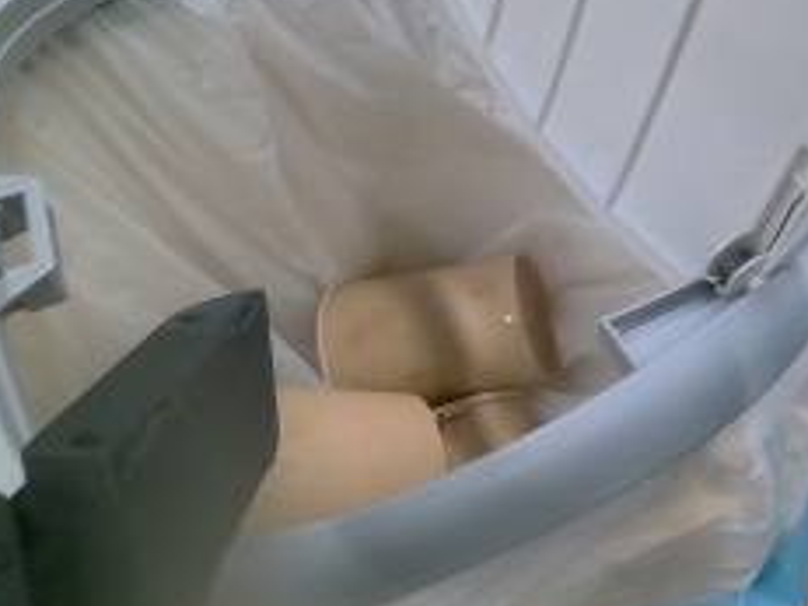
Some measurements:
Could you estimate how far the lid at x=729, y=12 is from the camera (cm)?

13.3 cm

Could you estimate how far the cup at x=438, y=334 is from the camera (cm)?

29.7 cm

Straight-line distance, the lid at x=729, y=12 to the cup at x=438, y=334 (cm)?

18.9 cm

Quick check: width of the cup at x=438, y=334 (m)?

0.054 m

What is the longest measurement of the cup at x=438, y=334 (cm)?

9.2 cm

